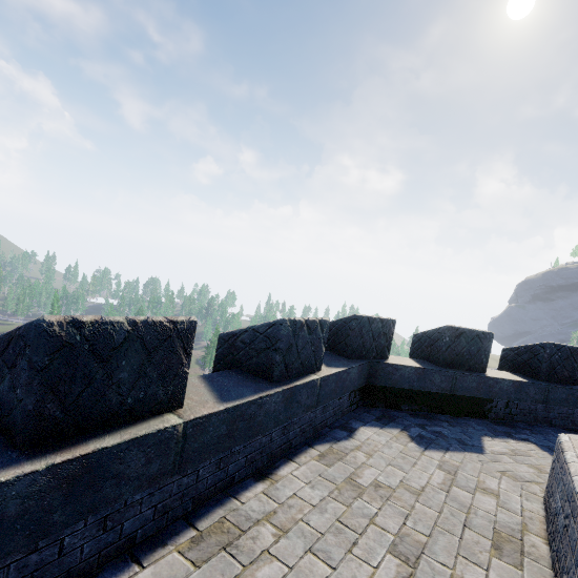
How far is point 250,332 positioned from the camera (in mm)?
4912

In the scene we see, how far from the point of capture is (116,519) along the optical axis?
267 centimetres

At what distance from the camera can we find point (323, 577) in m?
2.85

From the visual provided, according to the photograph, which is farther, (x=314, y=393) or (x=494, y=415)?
(x=494, y=415)

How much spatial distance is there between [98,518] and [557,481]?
16.7 ft

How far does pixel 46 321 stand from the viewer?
2.30 meters

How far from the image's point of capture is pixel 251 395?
4.01 metres

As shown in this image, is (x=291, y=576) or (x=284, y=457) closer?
(x=291, y=576)

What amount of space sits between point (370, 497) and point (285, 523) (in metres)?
1.27

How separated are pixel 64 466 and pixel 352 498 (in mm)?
3229

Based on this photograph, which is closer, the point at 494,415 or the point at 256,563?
the point at 256,563

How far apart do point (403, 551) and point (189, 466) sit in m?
2.34

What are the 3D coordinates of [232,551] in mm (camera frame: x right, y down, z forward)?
(-506, 2390, 2976)

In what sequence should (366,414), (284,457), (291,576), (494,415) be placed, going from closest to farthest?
(291,576) < (284,457) < (366,414) < (494,415)

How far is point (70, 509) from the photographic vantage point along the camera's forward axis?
2348mm

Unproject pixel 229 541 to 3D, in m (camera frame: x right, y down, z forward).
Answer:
(-0.56, 2.40, 3.10)

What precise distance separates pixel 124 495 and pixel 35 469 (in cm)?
81

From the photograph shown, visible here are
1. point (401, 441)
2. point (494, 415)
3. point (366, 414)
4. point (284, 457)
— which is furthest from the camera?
point (494, 415)

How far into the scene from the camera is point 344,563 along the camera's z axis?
119 inches

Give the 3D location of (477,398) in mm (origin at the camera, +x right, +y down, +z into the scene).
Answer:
(4542, 2690, 7868)

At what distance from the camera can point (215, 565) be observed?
2.79 m

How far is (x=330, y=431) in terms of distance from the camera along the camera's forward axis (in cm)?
582

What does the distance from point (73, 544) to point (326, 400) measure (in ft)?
12.9
